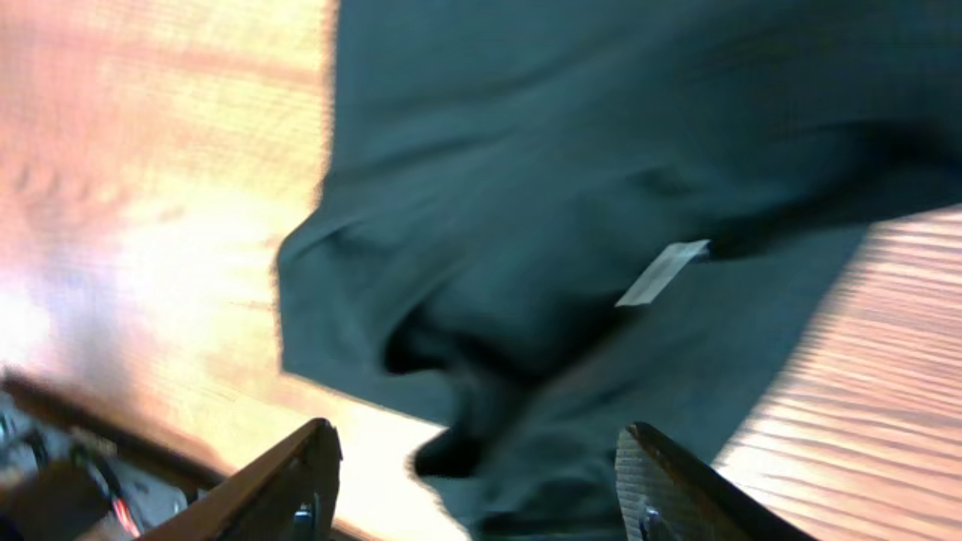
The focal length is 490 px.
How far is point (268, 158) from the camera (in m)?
0.260
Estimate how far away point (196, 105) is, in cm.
26.7
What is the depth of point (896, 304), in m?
0.178
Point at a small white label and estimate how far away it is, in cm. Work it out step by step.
Position in the image: (680, 253)
Opposite edges: (622, 305), (697, 240)
Span in pixels = √((697 - 622)² + (305 - 240)²) = 99 px
Actual span ≈ 4.1 cm
Depth = focal length × actual span / span in pixels = 490 × 4.1 / 99 = 20.3 cm
